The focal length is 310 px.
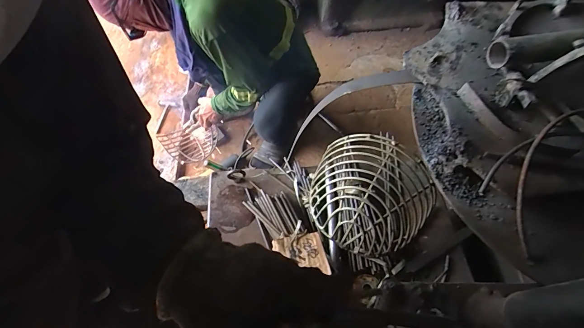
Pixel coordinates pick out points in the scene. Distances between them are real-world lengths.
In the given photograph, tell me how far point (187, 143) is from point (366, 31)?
107.7 cm

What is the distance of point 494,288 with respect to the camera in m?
0.307

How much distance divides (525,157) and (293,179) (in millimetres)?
423

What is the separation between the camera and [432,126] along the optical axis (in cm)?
38.4

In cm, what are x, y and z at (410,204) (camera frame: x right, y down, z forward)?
(21.8, 7.6, 57.7)

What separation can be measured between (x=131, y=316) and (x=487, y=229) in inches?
18.36

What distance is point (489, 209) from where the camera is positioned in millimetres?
335

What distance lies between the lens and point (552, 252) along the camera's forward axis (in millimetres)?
315

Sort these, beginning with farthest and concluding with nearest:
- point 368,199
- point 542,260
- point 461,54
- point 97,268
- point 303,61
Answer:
point 303,61 > point 368,199 > point 461,54 > point 542,260 > point 97,268

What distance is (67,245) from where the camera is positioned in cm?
24.2

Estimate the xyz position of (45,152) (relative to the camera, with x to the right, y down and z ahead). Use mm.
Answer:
(-180, -9, 228)

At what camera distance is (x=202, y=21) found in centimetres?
77.5

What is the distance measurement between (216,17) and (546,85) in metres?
0.694

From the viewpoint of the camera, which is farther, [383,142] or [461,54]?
[383,142]

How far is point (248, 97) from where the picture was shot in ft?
3.293

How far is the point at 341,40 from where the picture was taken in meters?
1.641

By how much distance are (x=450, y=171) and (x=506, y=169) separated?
5.3 centimetres

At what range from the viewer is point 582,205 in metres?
0.321

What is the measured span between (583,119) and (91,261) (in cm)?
50.6

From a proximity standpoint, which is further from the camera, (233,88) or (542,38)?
(233,88)

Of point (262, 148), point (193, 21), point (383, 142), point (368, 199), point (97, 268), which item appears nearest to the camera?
point (97, 268)

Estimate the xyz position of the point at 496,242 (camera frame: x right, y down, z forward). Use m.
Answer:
(0.211, 0.082, 0.323)

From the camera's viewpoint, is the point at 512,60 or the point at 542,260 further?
the point at 512,60
